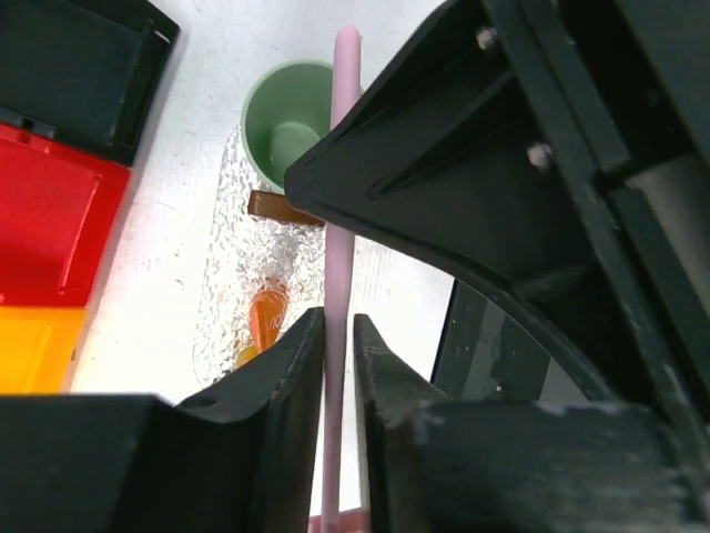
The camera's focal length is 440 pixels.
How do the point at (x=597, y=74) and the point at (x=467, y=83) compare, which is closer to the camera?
From the camera's viewpoint, the closer of the point at (x=597, y=74) and the point at (x=467, y=83) is the point at (x=597, y=74).

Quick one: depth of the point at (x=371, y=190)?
The camera sees the point at (x=371, y=190) at a depth of 11.6 cm.

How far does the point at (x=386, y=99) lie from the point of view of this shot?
The range from the camera to the point at (x=386, y=99) is 11.3 cm.

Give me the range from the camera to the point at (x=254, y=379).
The distance from the camera to the point at (x=254, y=379) is 8.7 cm.

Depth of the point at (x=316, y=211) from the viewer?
The scene depth at the point at (x=316, y=211) is 12.9 cm.

